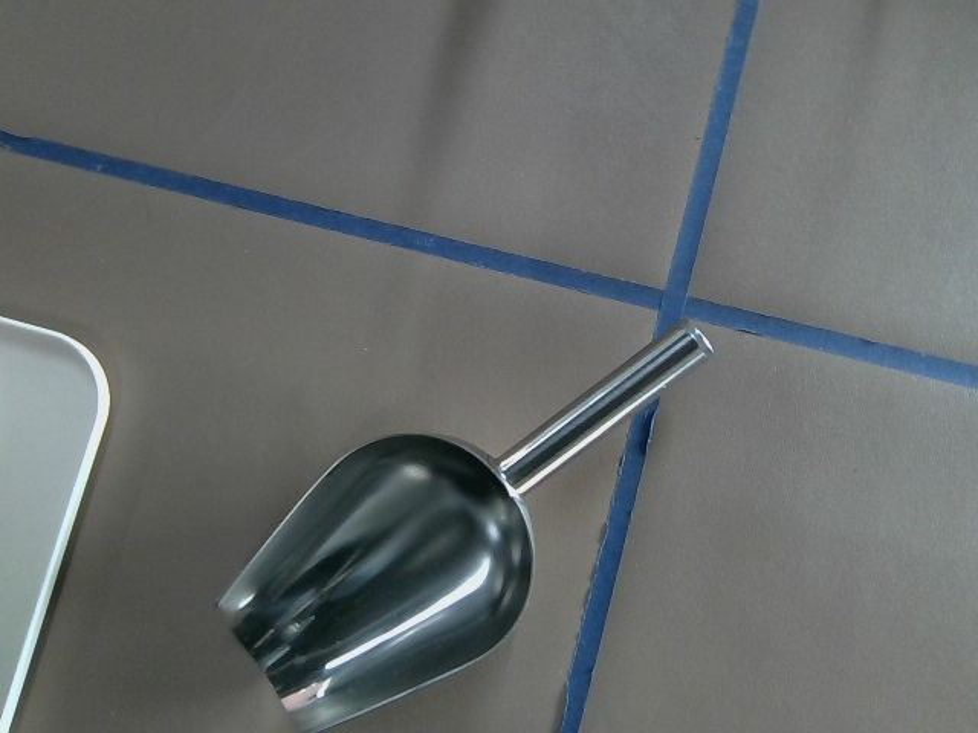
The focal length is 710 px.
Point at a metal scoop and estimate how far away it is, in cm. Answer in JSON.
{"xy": [391, 579], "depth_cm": 29.4}
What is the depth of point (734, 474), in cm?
31.8
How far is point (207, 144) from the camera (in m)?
0.348
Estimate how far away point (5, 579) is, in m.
0.325
